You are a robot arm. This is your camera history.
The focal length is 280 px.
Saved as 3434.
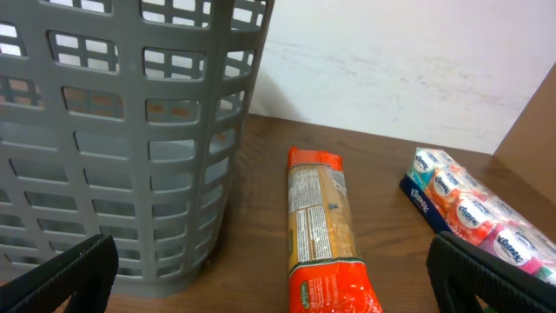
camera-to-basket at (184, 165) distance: 161 millimeters.
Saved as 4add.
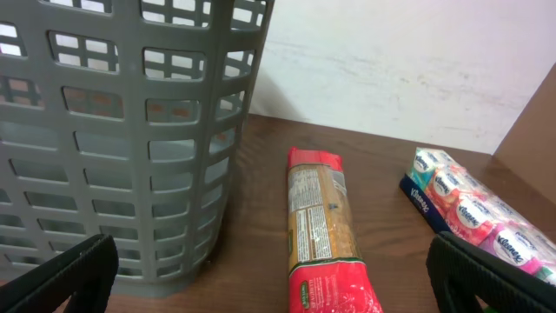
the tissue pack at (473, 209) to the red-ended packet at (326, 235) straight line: 191 millimeters.
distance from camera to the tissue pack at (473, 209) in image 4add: 334 millimeters.
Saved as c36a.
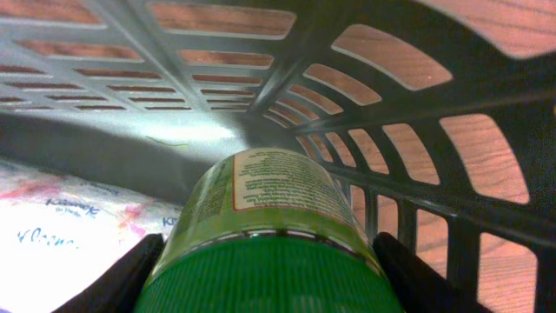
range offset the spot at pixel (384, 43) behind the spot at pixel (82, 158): 41 millimeters.
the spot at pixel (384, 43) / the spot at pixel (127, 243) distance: 238 millimeters.
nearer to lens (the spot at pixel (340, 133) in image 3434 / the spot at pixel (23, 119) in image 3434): The spot at pixel (23, 119) in image 3434.
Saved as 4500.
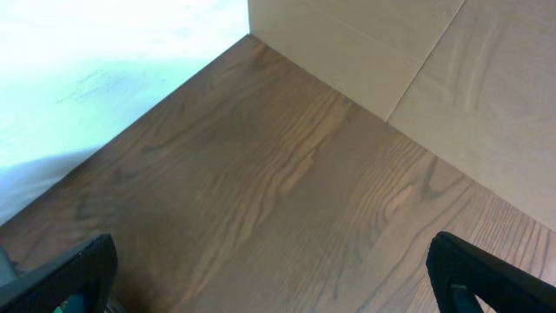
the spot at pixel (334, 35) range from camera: 537 millimeters.
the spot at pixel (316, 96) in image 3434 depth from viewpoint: 608 millimeters.
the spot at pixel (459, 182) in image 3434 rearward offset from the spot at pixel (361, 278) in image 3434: 129 millimeters.
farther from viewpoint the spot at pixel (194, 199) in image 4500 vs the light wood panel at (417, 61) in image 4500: The spot at pixel (194, 199) in image 4500.
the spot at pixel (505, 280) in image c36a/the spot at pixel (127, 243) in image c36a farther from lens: The spot at pixel (505, 280) in image c36a.
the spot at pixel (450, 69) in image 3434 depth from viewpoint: 571 millimeters.
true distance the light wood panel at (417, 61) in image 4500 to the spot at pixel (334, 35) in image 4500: 162 millimeters.
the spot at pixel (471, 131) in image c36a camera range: 253 millimeters.
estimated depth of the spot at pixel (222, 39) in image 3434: 124 millimeters.
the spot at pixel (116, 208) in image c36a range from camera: 168 millimeters.
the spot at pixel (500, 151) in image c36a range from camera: 259 millimeters.
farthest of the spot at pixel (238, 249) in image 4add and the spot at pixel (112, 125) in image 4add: The spot at pixel (238, 249) in image 4add.
